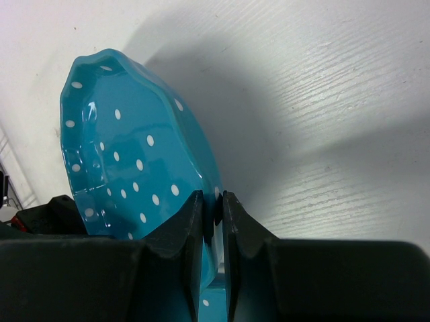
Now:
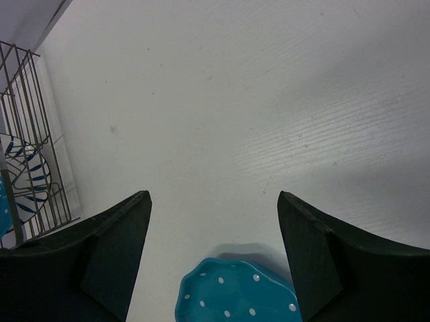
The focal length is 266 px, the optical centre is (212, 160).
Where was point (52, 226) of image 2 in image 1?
hidden
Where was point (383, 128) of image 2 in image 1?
[393, 119]
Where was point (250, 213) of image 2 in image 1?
hidden
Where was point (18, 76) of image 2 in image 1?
out of view
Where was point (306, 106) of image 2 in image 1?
[283, 93]
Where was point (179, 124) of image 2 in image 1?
hidden
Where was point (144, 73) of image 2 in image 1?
hidden
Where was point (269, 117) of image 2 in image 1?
[236, 109]
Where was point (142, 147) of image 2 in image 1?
hidden
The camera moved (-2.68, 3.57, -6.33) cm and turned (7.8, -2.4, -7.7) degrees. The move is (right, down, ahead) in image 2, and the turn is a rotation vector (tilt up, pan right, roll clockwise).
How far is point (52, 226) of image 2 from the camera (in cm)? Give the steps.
In image 1: hidden, so can't triangulate
Depth ≈ 56.8 cm
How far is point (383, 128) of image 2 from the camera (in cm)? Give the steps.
In image 1: (393, 119)
Lens distortion: small
With the camera's turn undone = (393, 119) rotated by (-7.8, 2.4, 7.7) degrees = (410, 181)
Parallax in y = 181 − 128 = 53 px
Pixels from centre = 181 − 160 = 21 px
Depth = (focal length × move down − pixels from centre × move ahead) ÷ parallax = (266 × 3.57 − 21 × (-6.33)) ÷ 53 = (949.62 − (-132.93)) ÷ 53 = 1082.55 ÷ 53 = 20.4 cm
